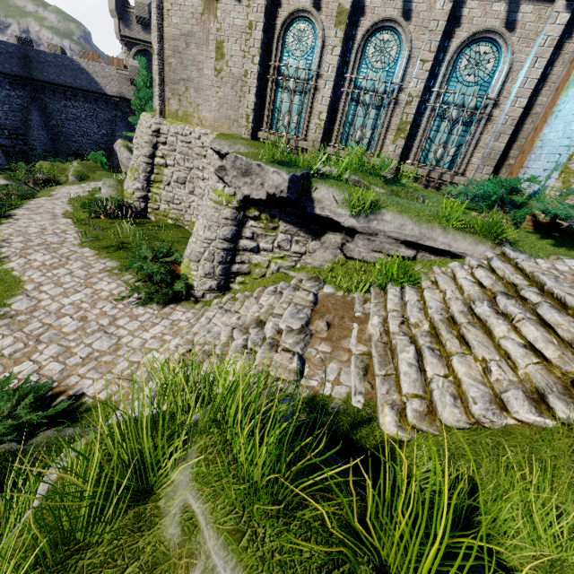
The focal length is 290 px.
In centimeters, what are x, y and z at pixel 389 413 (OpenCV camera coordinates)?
(137, 168, 382)

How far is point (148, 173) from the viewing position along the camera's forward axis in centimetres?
1379

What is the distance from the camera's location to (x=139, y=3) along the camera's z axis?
1189 inches

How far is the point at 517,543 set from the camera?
7.45 ft

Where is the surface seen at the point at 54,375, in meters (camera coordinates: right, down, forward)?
(-4.86, 1.84, 5.99)

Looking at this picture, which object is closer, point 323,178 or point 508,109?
point 323,178

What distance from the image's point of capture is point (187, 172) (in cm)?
1338

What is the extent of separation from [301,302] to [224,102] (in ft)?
34.4

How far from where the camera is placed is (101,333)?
714 centimetres

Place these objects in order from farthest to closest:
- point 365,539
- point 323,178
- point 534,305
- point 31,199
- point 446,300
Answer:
point 31,199
point 323,178
point 446,300
point 534,305
point 365,539

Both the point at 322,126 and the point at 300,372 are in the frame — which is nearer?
the point at 300,372

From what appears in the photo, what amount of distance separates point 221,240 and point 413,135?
789cm

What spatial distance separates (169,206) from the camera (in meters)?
14.1

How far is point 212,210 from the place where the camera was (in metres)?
8.10

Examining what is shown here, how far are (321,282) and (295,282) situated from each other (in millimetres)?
692

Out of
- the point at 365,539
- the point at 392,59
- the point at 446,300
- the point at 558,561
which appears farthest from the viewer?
the point at 392,59

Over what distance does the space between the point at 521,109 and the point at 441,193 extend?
3010 mm

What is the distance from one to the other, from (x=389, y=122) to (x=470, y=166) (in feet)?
10.6

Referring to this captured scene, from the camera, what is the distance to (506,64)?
8750 millimetres

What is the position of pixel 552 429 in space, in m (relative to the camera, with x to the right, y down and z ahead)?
(2.93, 1.57, 3.18)

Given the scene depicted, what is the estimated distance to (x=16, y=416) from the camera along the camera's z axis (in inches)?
180

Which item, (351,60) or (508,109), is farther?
(351,60)

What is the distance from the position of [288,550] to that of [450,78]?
41.3ft
